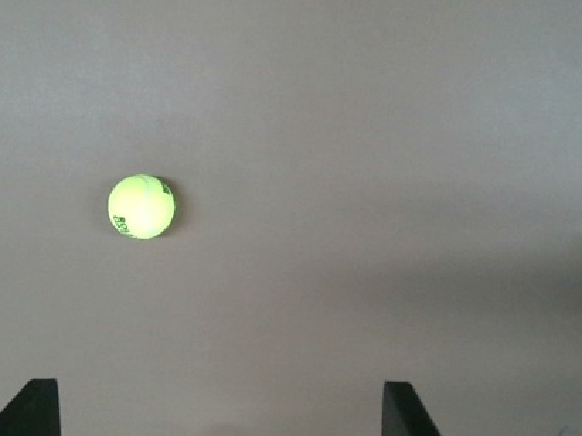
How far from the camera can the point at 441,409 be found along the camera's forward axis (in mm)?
653

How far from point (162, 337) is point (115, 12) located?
366mm

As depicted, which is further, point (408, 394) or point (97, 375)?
point (97, 375)

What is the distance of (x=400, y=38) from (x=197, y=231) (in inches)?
11.92

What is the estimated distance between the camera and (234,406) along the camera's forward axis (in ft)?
2.110

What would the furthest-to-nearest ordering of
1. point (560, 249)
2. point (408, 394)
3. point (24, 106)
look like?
point (560, 249) > point (24, 106) > point (408, 394)

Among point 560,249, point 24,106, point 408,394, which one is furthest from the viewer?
point 560,249

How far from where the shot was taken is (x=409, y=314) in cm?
63.4

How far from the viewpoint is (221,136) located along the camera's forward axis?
0.596 m

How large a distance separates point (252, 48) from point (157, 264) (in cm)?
26.0

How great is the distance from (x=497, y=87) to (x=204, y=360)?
0.445m

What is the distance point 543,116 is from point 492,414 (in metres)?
0.343

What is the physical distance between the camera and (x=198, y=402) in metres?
0.641

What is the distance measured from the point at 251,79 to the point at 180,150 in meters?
0.109

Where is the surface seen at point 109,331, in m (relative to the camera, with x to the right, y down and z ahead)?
(-0.210, 0.132, 0.624)

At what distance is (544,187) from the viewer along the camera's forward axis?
0.618m

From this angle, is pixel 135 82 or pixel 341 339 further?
pixel 341 339

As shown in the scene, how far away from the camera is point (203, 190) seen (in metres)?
0.604

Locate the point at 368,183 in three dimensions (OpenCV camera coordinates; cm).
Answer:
(8.4, -3.8, 61.0)

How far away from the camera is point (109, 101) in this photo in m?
0.585

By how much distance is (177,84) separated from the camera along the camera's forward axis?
0.585 meters

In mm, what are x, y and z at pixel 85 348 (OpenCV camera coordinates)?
(-239, 152, 626)
